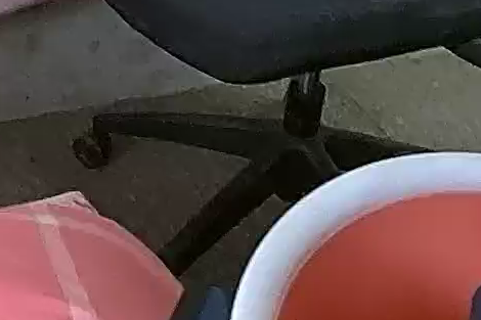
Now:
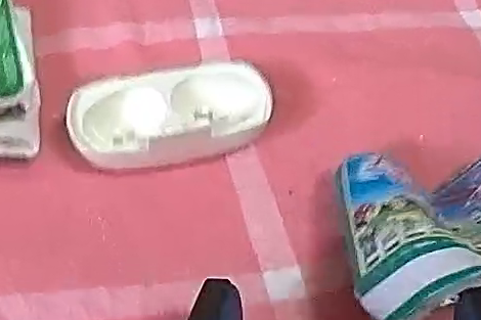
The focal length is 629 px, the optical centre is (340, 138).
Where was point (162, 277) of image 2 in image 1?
out of view
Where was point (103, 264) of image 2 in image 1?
out of view
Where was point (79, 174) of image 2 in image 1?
out of view
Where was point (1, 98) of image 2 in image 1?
out of view
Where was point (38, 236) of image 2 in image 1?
out of view
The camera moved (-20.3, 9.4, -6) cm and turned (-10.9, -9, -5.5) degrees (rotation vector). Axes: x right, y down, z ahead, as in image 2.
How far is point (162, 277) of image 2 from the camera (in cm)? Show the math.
Same point in image 1: out of view, so can't triangulate
Depth by eye: about 14.0 cm
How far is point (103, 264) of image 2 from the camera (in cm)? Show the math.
Same point in image 1: out of view, so can't triangulate
Depth by eye: about 13.9 cm
